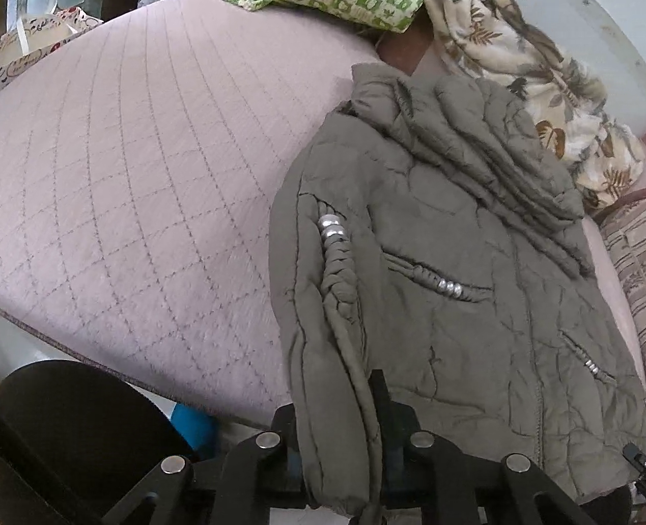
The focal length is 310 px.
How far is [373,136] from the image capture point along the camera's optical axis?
301mm

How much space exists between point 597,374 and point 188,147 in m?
0.523

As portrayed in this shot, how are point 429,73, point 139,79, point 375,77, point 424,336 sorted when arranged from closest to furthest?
point 424,336, point 139,79, point 375,77, point 429,73

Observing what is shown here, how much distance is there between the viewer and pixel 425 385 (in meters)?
0.179

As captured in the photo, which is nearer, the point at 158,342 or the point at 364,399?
the point at 364,399

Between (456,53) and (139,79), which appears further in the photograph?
(456,53)

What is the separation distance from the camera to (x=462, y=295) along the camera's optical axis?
23.1 centimetres

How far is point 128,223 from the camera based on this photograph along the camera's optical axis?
199 mm

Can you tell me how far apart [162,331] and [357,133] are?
24.2 centimetres

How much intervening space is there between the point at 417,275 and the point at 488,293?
81mm

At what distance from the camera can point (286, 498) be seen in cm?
6.0

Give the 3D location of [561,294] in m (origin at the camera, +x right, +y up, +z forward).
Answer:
(0.300, -0.032, 0.313)

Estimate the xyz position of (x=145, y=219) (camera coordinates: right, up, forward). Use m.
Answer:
(-0.131, 0.035, 0.205)

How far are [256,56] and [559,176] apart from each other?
0.485 m

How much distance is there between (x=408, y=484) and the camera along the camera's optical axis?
0.192 ft

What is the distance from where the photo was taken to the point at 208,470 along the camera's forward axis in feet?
0.212

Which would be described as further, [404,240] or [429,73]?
[429,73]

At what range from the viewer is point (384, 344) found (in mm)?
176

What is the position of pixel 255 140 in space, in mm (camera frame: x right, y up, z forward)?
(-67, 119, 286)

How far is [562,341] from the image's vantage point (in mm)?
265

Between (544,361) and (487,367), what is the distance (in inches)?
3.97

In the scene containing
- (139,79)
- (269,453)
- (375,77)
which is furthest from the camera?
(375,77)

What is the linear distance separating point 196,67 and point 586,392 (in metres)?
0.615
